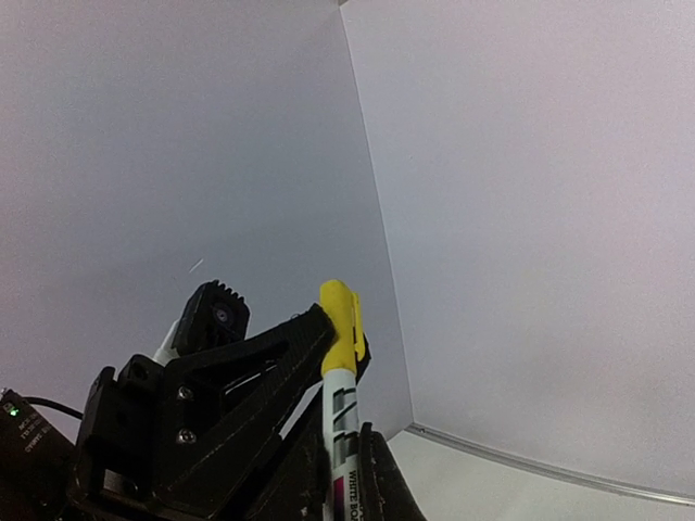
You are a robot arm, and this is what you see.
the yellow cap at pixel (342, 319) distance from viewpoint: 5 inches
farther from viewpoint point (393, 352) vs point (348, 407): point (393, 352)
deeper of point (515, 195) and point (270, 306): point (270, 306)
